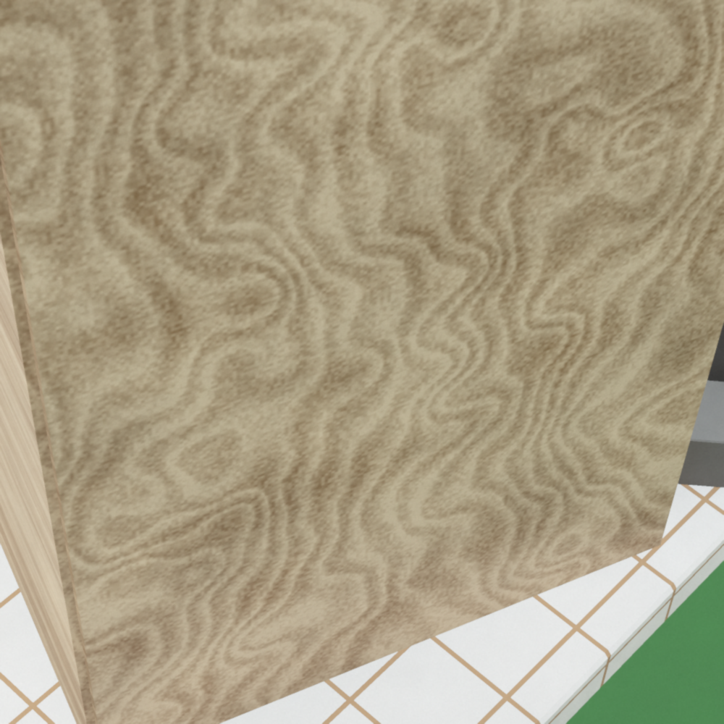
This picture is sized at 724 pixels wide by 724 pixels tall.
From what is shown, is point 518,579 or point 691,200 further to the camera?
point 518,579

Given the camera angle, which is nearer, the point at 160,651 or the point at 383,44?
the point at 383,44

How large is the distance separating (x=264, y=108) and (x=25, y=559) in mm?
290

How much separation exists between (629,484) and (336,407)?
186 mm

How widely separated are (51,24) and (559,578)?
428 millimetres

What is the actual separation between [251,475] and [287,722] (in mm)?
168

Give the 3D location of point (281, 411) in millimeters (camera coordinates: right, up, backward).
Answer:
(-27, -17, -631)

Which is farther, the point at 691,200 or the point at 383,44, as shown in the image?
the point at 691,200

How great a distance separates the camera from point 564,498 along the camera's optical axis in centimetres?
76.6

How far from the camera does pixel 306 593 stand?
2.394 feet

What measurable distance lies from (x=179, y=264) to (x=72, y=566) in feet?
0.47

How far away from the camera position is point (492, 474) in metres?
0.73

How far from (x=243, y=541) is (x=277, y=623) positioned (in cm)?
6.8

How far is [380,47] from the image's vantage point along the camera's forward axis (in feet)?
1.71

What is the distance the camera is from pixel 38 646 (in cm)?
79.8

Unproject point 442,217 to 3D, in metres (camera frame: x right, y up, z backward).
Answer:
(0.025, 0.045, -0.591)

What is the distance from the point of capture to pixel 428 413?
67.2 cm

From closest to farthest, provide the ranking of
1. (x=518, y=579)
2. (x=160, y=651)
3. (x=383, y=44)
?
(x=383, y=44) → (x=160, y=651) → (x=518, y=579)

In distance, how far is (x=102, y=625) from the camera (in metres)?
0.68

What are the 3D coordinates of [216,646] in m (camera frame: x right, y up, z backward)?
(-0.056, -0.109, -0.729)

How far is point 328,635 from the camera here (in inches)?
30.04

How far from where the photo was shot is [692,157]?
0.63 metres

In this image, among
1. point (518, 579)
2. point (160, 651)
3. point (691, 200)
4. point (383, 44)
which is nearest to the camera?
point (383, 44)
